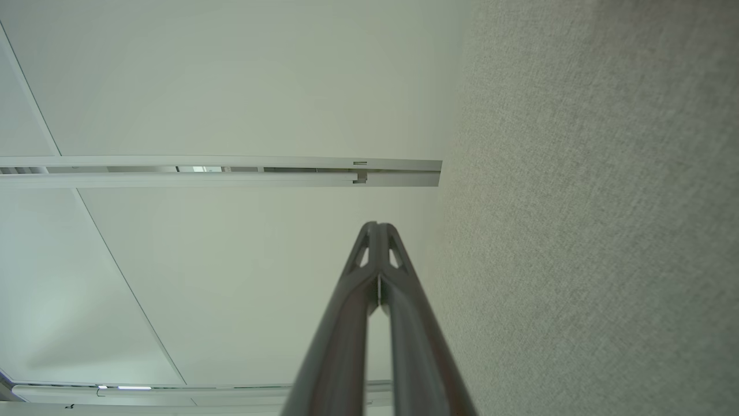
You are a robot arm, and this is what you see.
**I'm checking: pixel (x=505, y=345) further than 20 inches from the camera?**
no

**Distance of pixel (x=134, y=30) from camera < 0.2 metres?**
no

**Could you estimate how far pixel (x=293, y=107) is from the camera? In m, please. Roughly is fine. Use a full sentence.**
From the lens, pixel (x=293, y=107) is about 0.58 metres away.

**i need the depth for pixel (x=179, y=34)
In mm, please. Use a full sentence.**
The distance between the lens and pixel (x=179, y=34) is 508 millimetres.

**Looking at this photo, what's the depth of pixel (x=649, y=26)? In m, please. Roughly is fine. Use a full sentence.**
Along the camera's viewing axis, pixel (x=649, y=26) is 0.12 metres out.

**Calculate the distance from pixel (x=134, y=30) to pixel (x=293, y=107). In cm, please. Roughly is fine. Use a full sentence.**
The direct distance between pixel (x=134, y=30) and pixel (x=293, y=107) works out to 31 centimetres.

